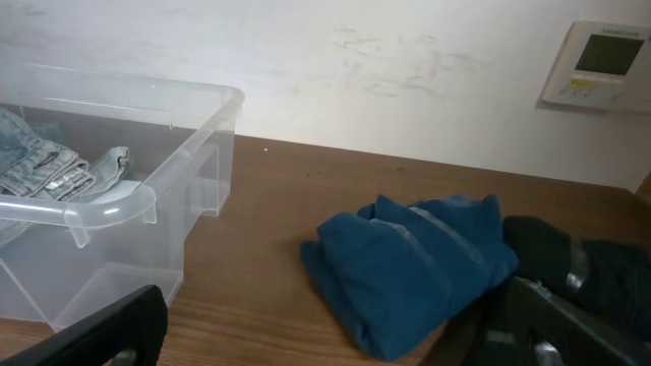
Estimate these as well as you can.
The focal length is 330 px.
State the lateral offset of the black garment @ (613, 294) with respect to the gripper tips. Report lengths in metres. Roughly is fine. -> right by 0.29
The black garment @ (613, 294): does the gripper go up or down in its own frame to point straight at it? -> down
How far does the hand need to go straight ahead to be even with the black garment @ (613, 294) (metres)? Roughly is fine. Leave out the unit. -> 0.18
